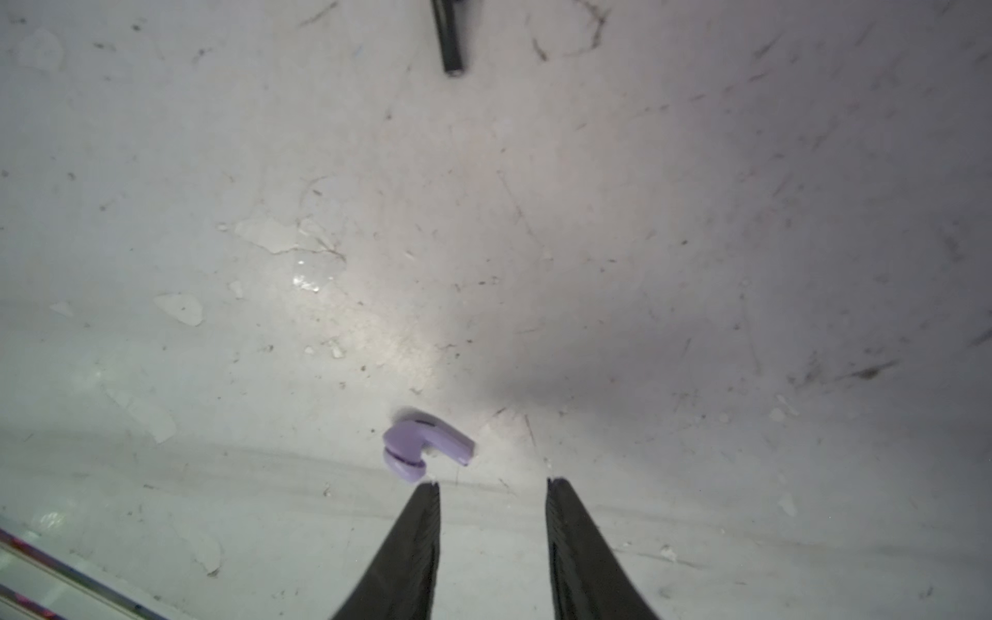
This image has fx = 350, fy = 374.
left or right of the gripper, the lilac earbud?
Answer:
Relative to the gripper, the lilac earbud is on the left.
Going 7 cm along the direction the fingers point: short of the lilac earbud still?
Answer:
no
